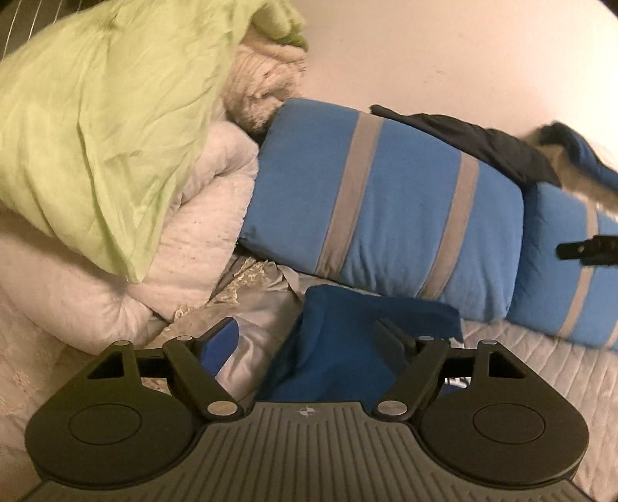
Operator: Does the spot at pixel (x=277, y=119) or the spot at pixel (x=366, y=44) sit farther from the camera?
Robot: Of the spot at pixel (x=277, y=119) and the spot at pixel (x=366, y=44), the more distant from the viewpoint is the spot at pixel (x=366, y=44).
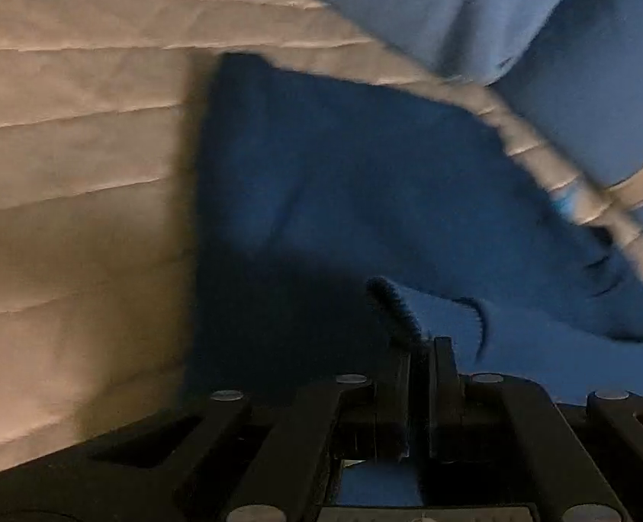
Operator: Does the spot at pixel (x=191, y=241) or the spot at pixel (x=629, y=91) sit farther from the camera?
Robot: Of the spot at pixel (x=191, y=241) and the spot at pixel (x=629, y=91), the more distant from the viewpoint is the spot at pixel (x=629, y=91).
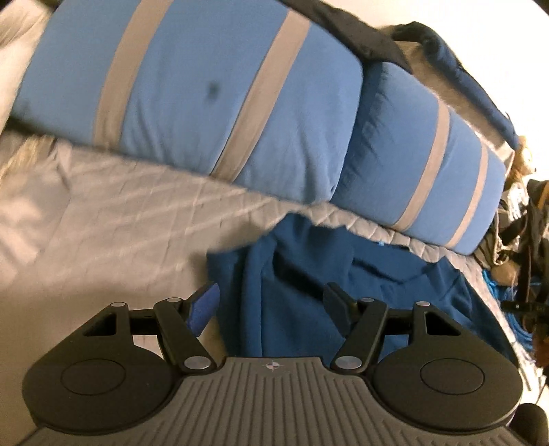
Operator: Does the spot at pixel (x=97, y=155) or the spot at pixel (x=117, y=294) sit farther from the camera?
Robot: Of the spot at pixel (x=97, y=155) and the spot at pixel (x=117, y=294), the more distant from the viewpoint is the spot at pixel (x=97, y=155).
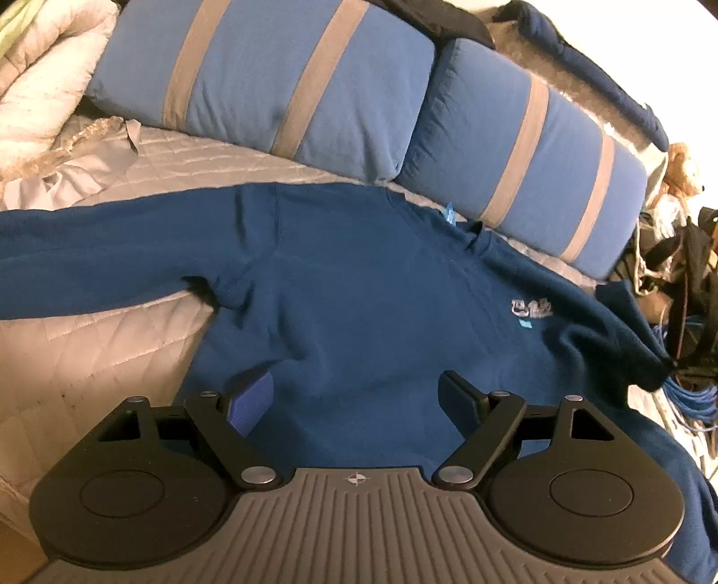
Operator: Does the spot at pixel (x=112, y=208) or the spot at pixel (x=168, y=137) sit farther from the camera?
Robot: Of the spot at pixel (x=112, y=208) and the spot at pixel (x=168, y=137), the more distant from the viewpoint is the spot at pixel (x=168, y=137).
